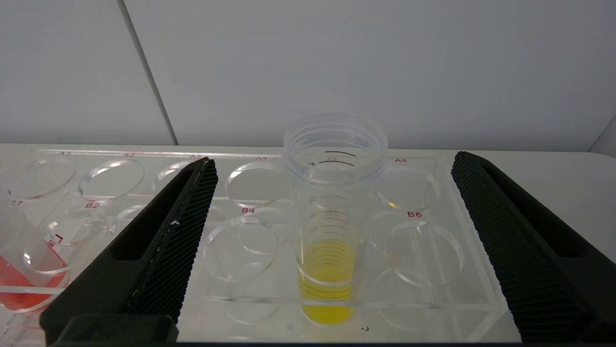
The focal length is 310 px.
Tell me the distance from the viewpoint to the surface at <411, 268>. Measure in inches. 7.2
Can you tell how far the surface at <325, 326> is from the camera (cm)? 16.4
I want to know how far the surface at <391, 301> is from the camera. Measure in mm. 169
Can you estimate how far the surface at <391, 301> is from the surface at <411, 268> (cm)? 2.5
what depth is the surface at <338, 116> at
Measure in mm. 270
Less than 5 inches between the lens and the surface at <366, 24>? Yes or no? No
